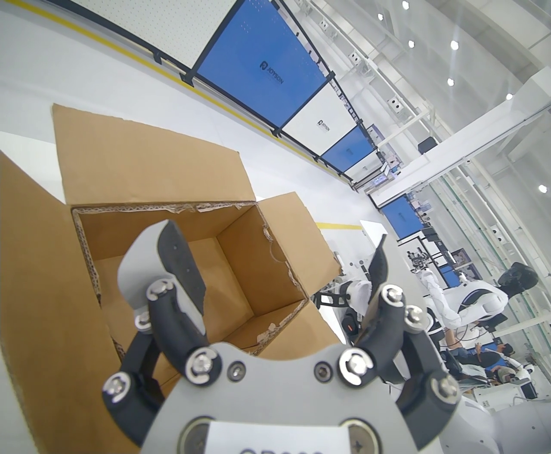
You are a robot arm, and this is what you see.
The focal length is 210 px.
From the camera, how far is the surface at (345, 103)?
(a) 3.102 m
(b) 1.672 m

a

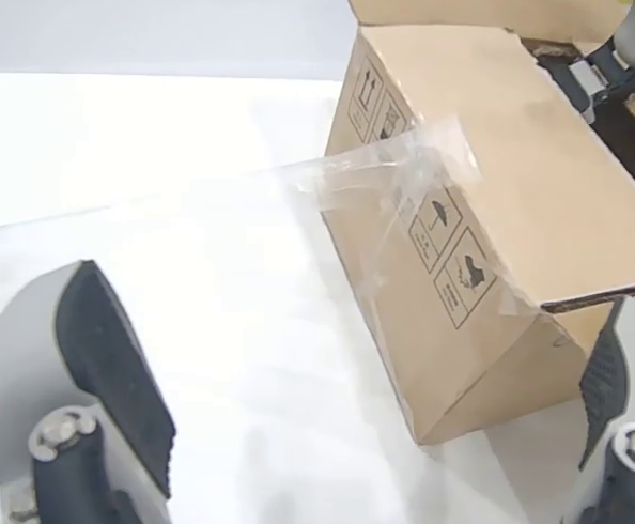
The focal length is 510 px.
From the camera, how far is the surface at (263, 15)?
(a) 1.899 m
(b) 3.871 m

a

